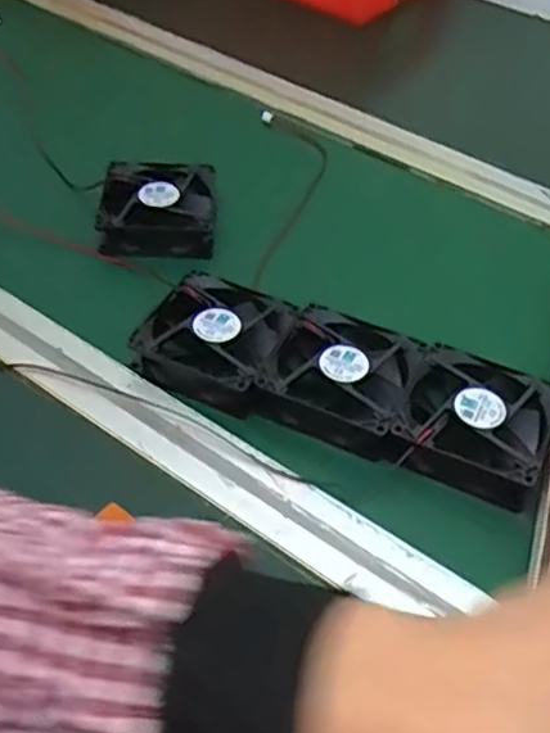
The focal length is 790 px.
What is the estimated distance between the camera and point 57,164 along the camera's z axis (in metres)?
1.086

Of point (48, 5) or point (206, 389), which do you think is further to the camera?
point (48, 5)

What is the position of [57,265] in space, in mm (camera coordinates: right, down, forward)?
(-149, -69, 542)

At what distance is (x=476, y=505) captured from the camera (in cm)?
44.8

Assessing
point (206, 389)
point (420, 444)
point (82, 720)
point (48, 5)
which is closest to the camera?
point (82, 720)

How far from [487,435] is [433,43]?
575 mm

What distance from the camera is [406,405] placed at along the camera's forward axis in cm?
44.2

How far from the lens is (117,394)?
45.6 cm

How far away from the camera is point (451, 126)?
0.895 meters

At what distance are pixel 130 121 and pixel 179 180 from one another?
0.573 meters

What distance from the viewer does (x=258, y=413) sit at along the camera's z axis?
0.451 metres

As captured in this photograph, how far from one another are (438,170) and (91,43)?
511 mm

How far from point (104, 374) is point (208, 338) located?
0.214 ft

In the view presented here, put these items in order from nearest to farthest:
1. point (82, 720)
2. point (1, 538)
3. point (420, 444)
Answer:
point (82, 720)
point (1, 538)
point (420, 444)

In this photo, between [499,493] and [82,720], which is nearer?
[82,720]

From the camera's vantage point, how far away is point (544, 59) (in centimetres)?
86.9

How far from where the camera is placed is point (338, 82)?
847 mm

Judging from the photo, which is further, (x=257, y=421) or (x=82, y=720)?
(x=257, y=421)

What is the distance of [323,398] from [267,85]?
1.327 feet

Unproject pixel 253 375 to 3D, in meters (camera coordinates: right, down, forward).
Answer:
(-0.012, 0.005, 0.450)

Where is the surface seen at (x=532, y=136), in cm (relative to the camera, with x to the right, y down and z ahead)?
(29.1, -25.9, 89.8)

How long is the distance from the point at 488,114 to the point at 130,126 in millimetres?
488

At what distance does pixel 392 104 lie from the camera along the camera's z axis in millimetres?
871
